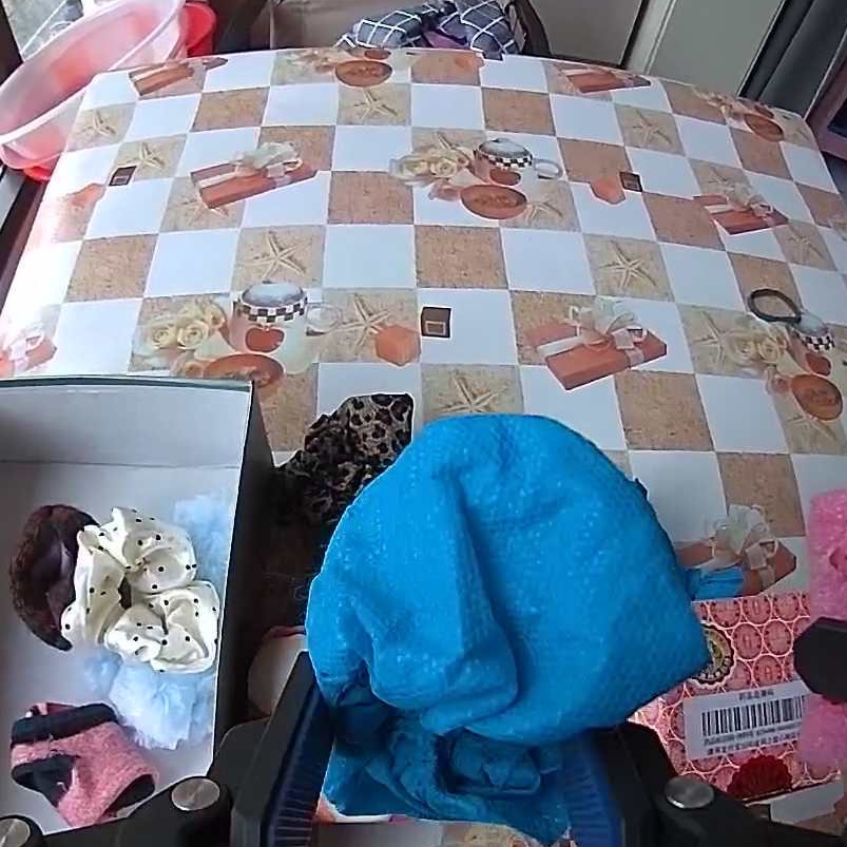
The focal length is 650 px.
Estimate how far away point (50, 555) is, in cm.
27.6
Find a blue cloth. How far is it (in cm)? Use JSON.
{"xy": [499, 604], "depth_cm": 9.2}
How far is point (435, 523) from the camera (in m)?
0.09
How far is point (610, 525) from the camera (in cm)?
8.7
